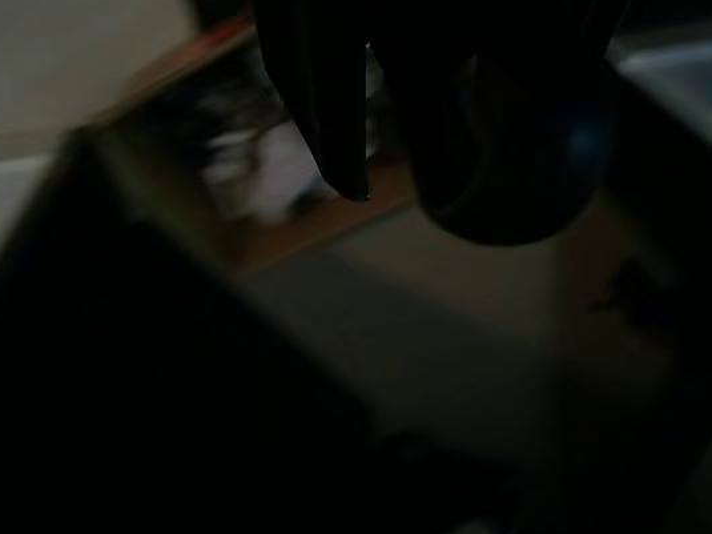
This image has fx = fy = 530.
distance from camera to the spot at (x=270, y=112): 71.5 cm.
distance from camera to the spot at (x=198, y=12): 69.0 cm.
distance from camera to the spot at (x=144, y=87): 60.8 cm.
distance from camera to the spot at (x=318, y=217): 78.2 cm.
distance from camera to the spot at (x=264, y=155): 72.5 cm.
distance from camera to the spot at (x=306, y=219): 78.9 cm.
